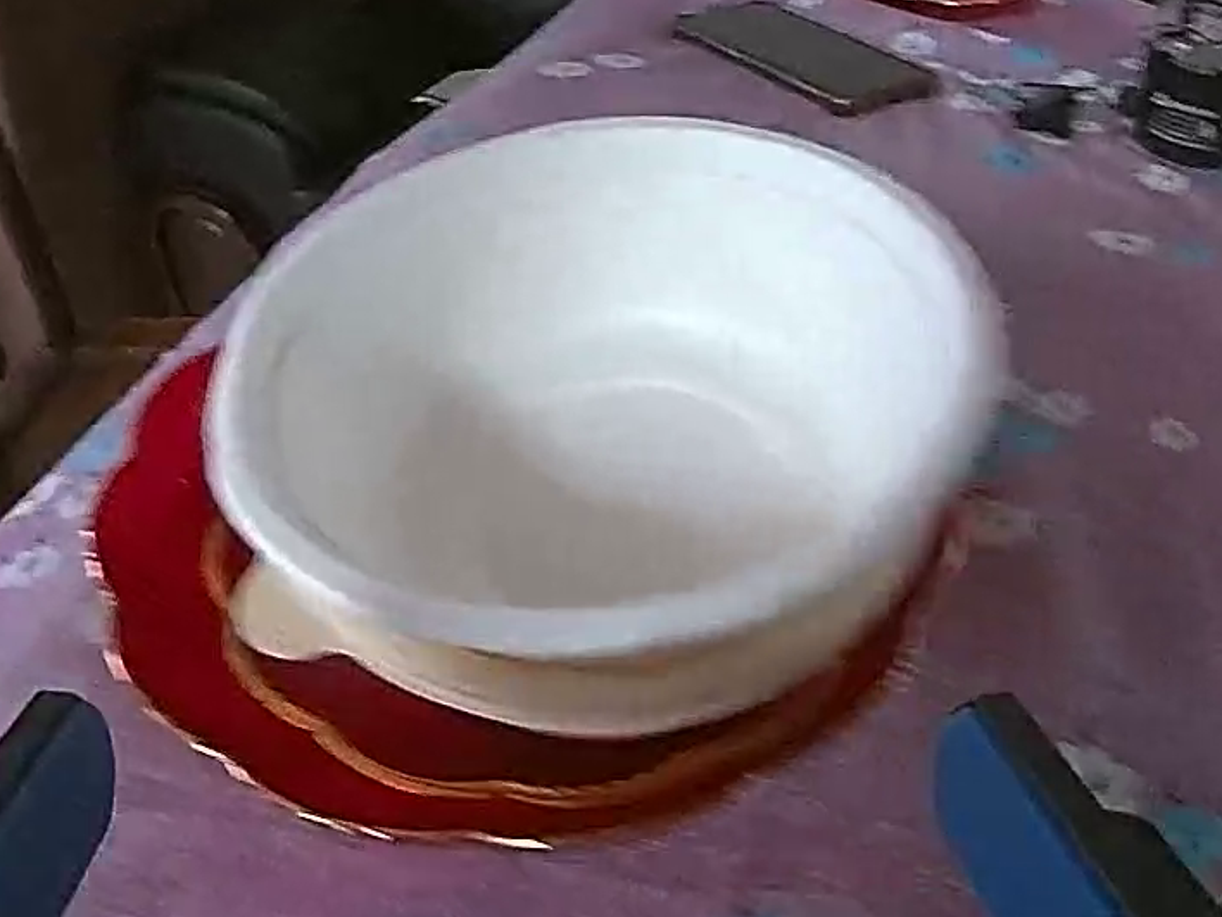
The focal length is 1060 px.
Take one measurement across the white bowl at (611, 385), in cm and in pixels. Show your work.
Real size ≈ 14.7 cm
Opposite edges: (206, 442), (1002, 336)
Size in pixels = sqrt((1002 - 206)^2 + (442 - 336)^2) = 803 px
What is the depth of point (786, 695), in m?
0.206
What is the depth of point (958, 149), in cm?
47.4
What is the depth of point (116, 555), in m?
0.232
